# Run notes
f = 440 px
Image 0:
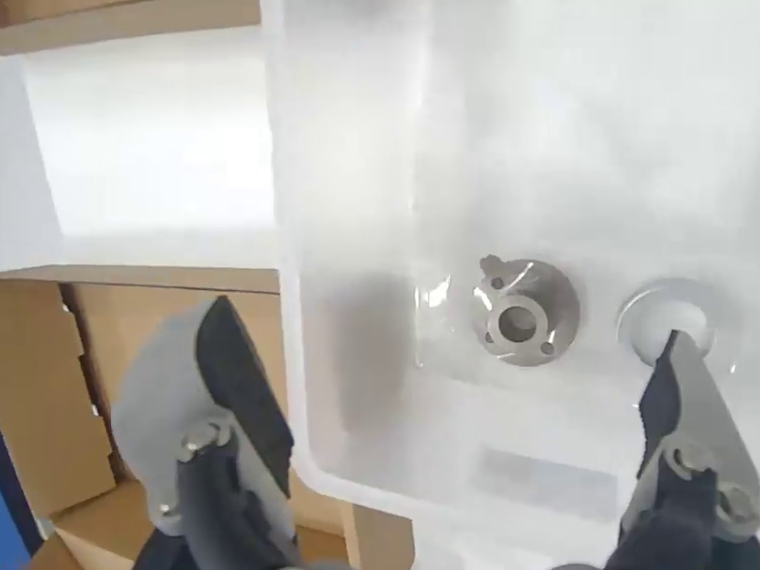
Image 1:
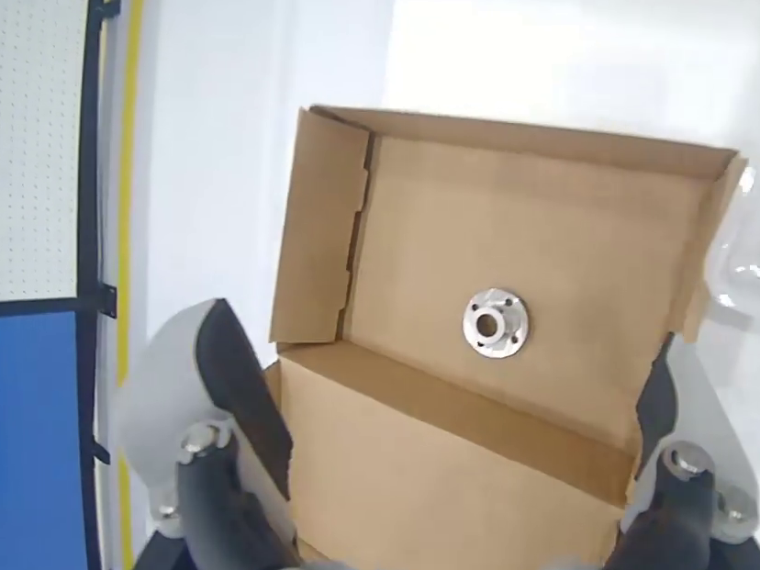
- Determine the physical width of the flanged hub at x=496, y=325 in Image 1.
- About 49mm.
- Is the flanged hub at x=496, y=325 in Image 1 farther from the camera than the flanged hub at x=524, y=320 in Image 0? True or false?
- True.
